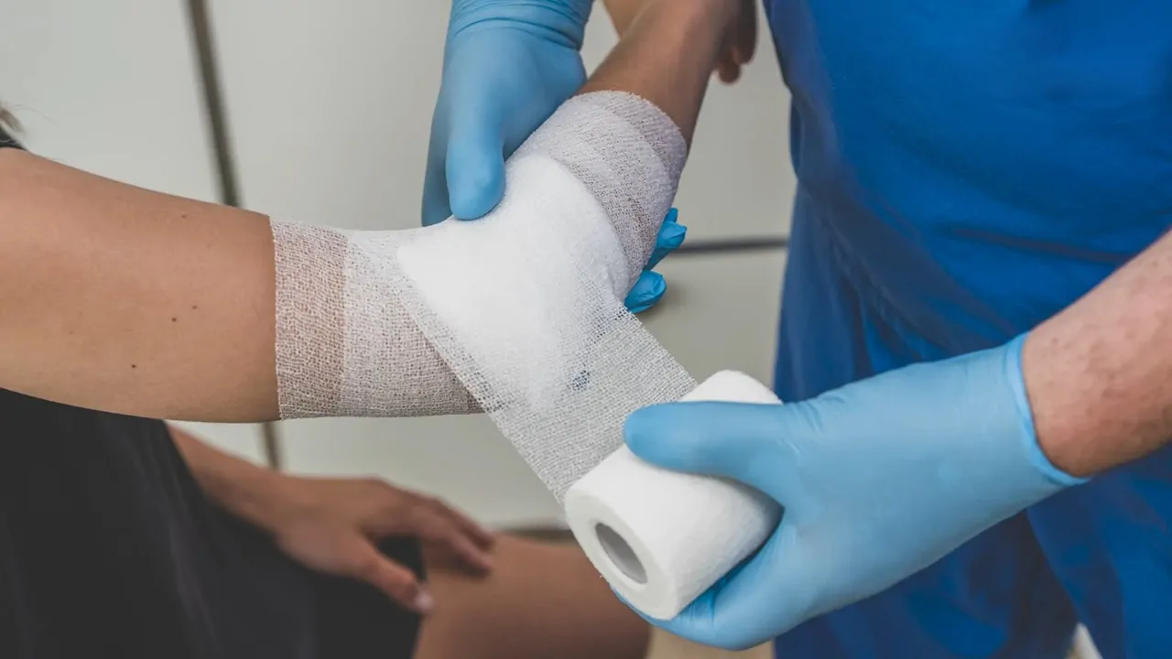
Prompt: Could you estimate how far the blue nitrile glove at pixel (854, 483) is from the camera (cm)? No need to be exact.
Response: It's roughly 61 centimeters from the lens.

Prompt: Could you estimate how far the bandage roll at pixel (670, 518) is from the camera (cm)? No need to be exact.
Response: It's roughly 57 centimeters from the lens.

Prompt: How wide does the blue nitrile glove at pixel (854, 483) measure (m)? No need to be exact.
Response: About 0.09 meters, judging by the image.

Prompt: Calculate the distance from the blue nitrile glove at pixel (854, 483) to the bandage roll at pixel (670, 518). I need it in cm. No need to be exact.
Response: Estimated: 9 centimeters.

